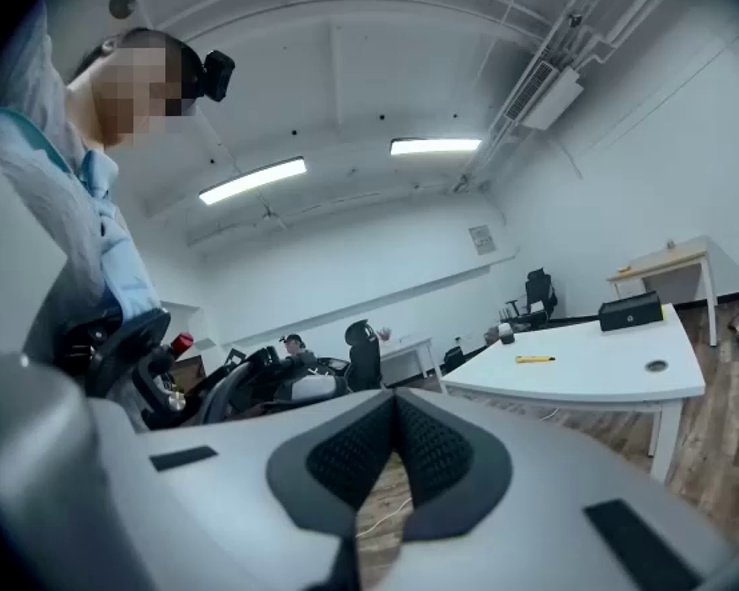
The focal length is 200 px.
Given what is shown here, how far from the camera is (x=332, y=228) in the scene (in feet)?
10.60

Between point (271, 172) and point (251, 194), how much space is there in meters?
1.08

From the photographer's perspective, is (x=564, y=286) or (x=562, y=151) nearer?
(x=562, y=151)

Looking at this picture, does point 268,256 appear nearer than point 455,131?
No

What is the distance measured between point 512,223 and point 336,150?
325.8 centimetres

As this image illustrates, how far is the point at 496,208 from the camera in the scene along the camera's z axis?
10.963 ft

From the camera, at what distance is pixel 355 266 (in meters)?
3.17

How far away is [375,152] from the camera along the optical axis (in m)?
2.44

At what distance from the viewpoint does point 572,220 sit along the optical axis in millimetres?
1941

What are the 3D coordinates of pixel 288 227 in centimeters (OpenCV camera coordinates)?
(-136.3, -112.4, 322.0)

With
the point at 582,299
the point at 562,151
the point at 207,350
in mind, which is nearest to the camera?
the point at 562,151

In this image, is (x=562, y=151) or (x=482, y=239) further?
(x=482, y=239)

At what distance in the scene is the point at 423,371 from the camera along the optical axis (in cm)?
298.7

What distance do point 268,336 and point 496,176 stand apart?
16.169 ft

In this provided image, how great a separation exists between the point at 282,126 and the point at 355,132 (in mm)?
874

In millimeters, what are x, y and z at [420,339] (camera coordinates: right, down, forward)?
(583, 509, 2245)

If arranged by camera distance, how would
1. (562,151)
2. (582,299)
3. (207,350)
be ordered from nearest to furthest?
(562,151), (582,299), (207,350)

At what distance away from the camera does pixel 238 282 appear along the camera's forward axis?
10.192 ft

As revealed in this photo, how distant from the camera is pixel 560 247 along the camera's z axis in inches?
89.55

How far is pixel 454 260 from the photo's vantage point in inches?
125.90

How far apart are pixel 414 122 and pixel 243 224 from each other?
287.7cm

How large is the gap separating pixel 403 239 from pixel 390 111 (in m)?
1.87

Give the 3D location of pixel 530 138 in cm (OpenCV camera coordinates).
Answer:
(242.0, -245.9, 205.4)
